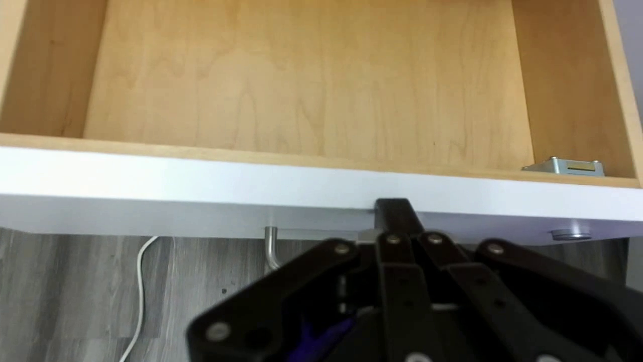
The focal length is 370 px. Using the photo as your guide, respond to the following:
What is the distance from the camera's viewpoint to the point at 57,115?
21.5 cm

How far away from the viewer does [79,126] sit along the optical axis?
240 mm

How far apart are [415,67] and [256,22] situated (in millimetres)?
137

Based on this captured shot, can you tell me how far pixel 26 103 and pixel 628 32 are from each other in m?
0.510

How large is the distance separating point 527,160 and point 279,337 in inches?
11.95

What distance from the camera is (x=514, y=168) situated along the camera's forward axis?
0.314 meters

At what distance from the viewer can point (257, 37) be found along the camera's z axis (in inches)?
11.45

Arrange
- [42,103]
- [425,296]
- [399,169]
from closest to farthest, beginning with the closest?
1. [425,296]
2. [399,169]
3. [42,103]

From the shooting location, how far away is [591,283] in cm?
10.2

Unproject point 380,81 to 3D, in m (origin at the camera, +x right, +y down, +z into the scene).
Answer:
(0.047, -0.084, 0.306)

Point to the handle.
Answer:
(271, 246)

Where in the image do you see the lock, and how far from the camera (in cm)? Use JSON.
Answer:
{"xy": [571, 235], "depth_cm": 21.5}

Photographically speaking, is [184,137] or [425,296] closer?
[425,296]

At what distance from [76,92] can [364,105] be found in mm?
201

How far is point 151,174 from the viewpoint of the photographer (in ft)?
0.514

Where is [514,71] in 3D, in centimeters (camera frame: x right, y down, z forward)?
(17.5, -10.3, 34.0)

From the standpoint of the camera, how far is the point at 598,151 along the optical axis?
0.265 m

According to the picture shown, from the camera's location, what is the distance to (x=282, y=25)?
0.977 feet

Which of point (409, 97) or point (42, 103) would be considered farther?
point (409, 97)
